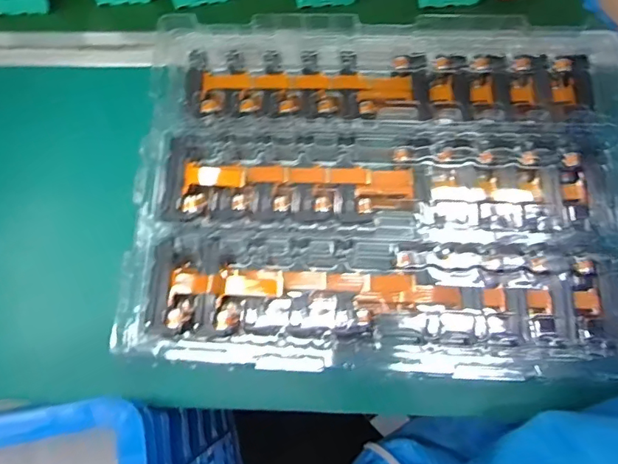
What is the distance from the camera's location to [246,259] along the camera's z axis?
1.218 ft

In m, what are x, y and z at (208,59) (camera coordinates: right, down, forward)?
(-0.089, -0.154, 0.419)

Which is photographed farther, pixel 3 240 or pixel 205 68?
pixel 3 240

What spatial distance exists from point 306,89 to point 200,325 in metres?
0.206

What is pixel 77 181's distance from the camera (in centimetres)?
52.3

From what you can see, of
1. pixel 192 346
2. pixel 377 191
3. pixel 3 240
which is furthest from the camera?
pixel 3 240

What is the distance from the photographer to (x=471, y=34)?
397 millimetres

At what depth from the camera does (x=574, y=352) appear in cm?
34.7

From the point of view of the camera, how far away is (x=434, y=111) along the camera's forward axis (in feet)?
1.301

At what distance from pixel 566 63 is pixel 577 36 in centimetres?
2.6

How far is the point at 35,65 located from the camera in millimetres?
482

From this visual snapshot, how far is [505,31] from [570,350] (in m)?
0.251

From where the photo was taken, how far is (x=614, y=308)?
354mm

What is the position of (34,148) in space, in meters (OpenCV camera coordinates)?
(-0.284, -0.088, 0.500)

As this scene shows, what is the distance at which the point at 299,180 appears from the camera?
0.390 meters

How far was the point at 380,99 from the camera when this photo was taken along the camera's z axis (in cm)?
40.3

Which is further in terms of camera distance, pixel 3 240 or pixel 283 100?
pixel 3 240

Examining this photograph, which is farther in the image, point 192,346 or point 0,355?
point 0,355

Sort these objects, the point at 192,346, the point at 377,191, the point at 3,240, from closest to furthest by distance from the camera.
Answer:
1. the point at 192,346
2. the point at 377,191
3. the point at 3,240

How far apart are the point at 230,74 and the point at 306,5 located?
12.3cm

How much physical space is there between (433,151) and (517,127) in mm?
66

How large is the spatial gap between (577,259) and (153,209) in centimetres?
32.1

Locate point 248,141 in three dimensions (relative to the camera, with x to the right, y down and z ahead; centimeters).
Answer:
(-4.9, -7.5, 39.1)
